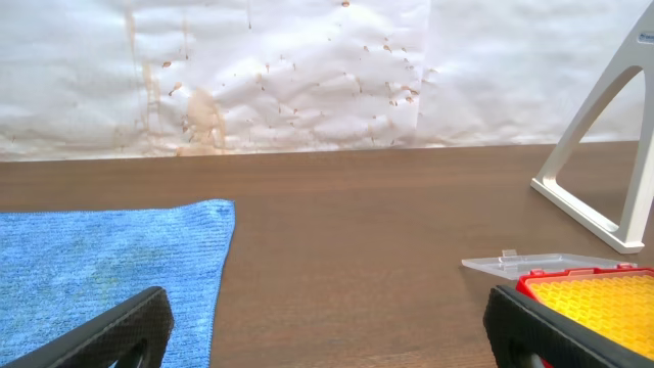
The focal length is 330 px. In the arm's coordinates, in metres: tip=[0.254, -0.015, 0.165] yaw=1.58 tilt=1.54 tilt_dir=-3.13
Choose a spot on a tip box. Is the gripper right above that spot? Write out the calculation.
Tip box: pixel (593, 297)
Going straight down, the gripper lands: below the image
Error right in the image ≈ 0.206 m
Error up in the image ≈ 0.126 m
Image right, in the arm's axes = (cos(yaw), sin(yaw)) = (cos(1.58), sin(1.58)) = (-0.009, 1.000)
Image up, in the arm's axes = (-sin(yaw), cos(yaw)) = (-1.000, -0.009)
Move = error right × image right + error up × image up = 0.206 × (-0.009, 1.000) + 0.126 × (-1.000, -0.009) = (-0.128, 0.205) m
New position = tip + move = (0.254, -0.015) + (-0.128, 0.205) = (0.126, 0.190) m
Distance to move = √((-0.128)² + 0.205²) = 0.242 m
Lined up (within 0.02 m)? 0.242 ≥ 0.02, so no
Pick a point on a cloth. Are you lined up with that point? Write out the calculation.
Cloth: pixel (103, 260)
Going straight down, the gripper lands: below the image
Error right in the image ≈ -0.242 m
Error up in the image ≈ 0.191 m
Image right, in the arm's axes = (cos(yaw), sin(yaw)) = (cos(1.58), sin(1.58)) = (-0.009, 1.000)
Image up, in the arm's axes = (-sin(yaw), cos(yaw)) = (-1.000, -0.009)
Move = error right × image right + error up × image up = -0.242 × (-0.009, 1.000) + 0.191 × (-1.000, -0.009) = (-0.189, -0.244) m
New position = tip + move = (0.254, -0.015) + (-0.189, -0.244) = (0.065, -0.259) m
Distance to move = √((-0.189)² + (-0.244)²) = 0.309 m
Lined up (within 0.02 m)? 0.309 ≥ 0.02, so no
